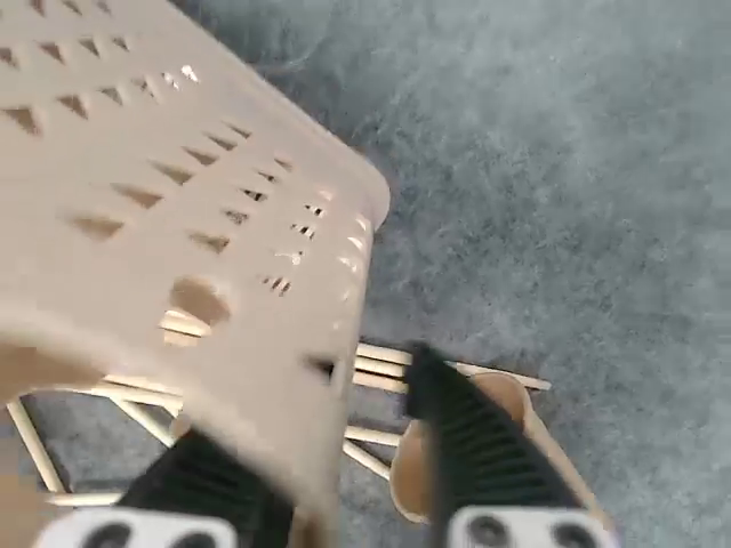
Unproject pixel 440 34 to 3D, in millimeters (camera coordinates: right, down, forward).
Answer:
(35, -103, 229)

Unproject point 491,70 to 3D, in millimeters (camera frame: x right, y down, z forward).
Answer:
(59, -89, 235)

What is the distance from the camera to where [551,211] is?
23.8 centimetres

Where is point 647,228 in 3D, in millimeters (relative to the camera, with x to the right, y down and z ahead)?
(132, -18, 241)

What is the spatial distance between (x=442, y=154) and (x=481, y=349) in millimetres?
92

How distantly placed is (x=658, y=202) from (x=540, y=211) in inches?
2.26

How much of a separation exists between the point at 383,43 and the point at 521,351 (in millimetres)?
152

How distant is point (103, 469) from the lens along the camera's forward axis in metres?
0.253

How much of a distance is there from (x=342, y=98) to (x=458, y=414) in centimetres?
16.4

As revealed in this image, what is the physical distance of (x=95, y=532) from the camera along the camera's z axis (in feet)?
0.229

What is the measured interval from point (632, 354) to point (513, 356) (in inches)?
2.23

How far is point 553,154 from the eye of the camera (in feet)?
0.791

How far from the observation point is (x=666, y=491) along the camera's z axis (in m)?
0.264

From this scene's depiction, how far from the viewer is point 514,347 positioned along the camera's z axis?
0.243m

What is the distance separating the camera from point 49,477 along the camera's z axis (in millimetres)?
250

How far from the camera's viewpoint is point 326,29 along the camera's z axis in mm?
222

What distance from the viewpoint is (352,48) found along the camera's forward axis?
0.225 m

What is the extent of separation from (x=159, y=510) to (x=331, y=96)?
0.615 ft
